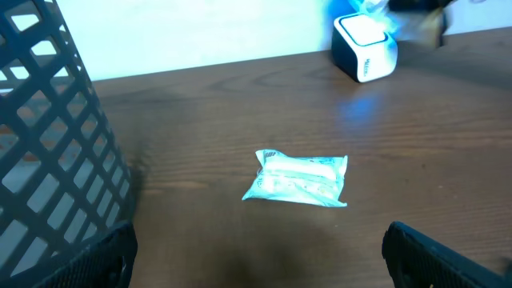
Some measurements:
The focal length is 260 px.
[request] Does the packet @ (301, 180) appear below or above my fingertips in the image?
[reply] Above
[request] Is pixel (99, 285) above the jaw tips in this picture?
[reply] No
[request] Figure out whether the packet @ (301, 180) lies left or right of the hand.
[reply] Right
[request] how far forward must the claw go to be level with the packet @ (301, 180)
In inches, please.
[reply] Roughly 7.7 in
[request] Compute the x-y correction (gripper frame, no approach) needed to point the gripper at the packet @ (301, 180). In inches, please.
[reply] 2.0 in to the right; 4.3 in down
